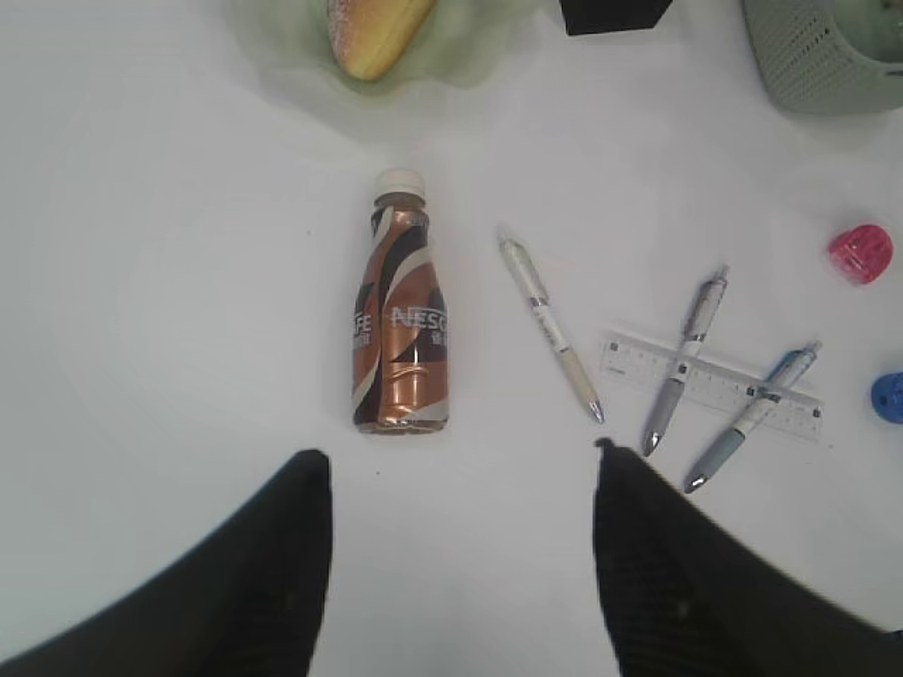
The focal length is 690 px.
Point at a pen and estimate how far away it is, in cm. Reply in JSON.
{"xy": [515, 254], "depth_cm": 47.0}
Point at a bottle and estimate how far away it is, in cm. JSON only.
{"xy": [400, 395], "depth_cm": 38.9}
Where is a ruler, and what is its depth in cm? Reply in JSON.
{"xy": [638, 363], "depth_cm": 47.2}
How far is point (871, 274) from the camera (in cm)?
50.7
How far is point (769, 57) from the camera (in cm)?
51.8
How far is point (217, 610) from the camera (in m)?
0.073
